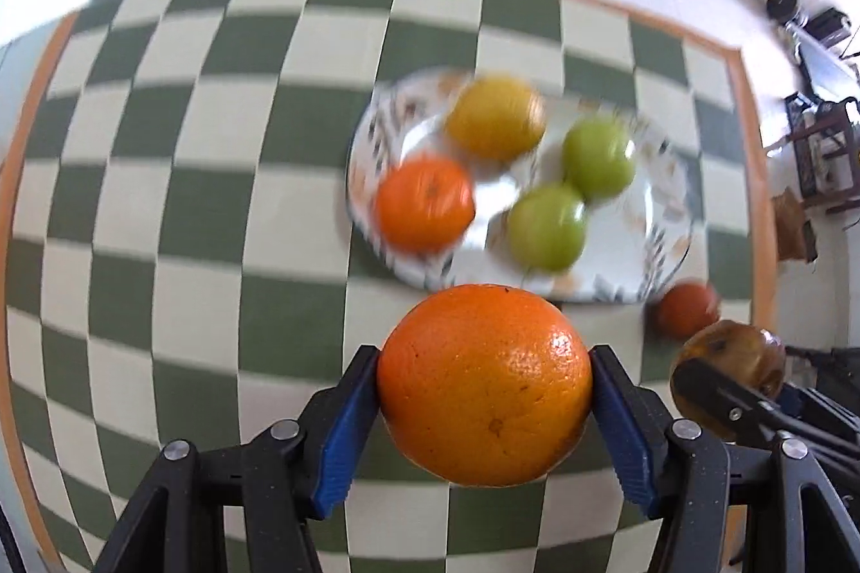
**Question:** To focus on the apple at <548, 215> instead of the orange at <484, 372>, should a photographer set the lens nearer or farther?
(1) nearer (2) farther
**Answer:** (2) farther

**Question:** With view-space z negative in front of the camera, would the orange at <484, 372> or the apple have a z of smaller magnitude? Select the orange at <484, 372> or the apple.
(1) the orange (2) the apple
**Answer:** (1) the orange

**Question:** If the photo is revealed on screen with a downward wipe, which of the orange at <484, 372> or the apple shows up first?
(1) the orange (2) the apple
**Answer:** (2) the apple

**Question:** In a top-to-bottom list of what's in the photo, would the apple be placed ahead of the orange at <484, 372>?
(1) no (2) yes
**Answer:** (2) yes

